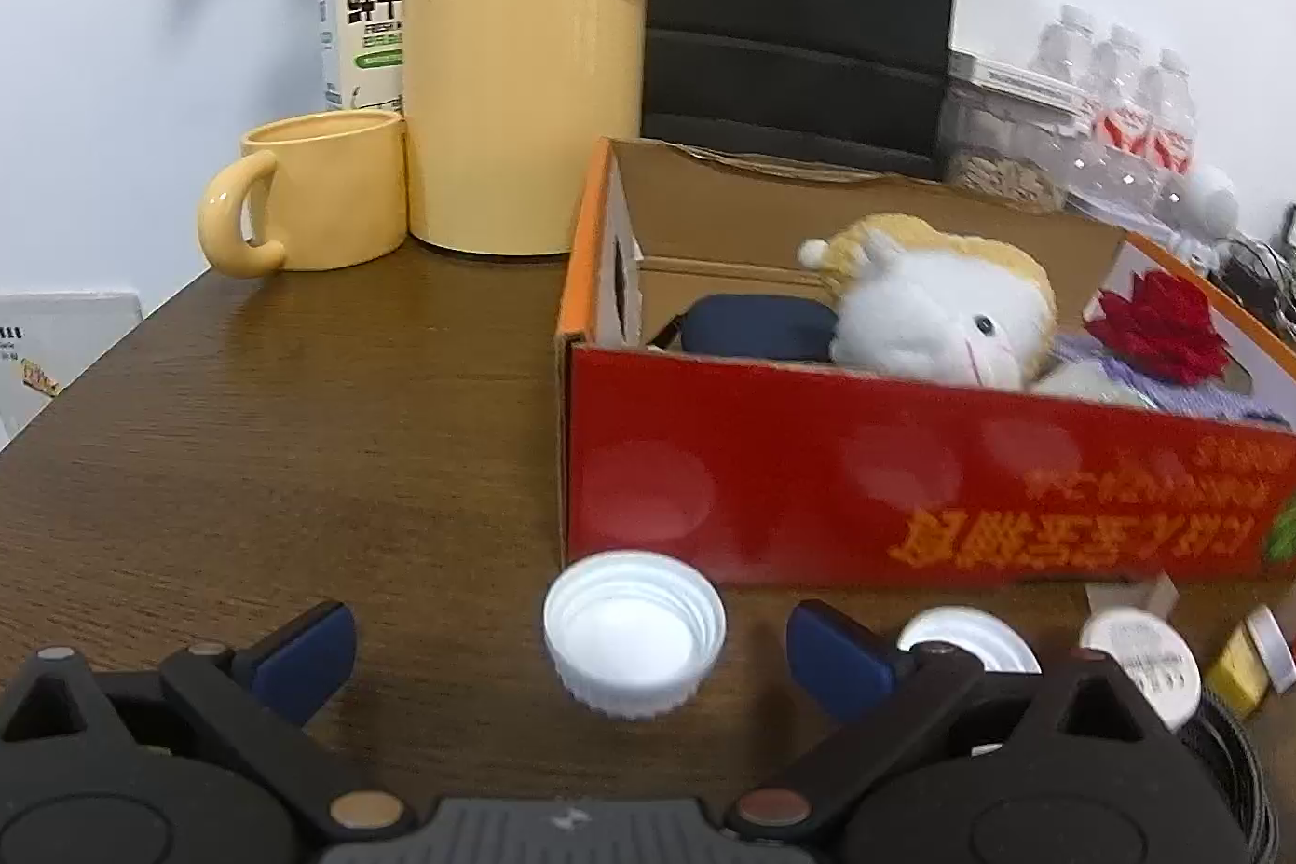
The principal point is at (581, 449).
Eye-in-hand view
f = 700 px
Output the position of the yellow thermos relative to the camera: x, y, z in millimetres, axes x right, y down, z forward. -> [-26, -196, 312]
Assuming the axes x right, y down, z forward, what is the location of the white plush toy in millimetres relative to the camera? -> [103, -34, 180]
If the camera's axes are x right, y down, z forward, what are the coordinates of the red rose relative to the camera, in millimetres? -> [225, -41, 191]
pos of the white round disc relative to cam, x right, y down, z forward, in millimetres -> [146, 57, 127]
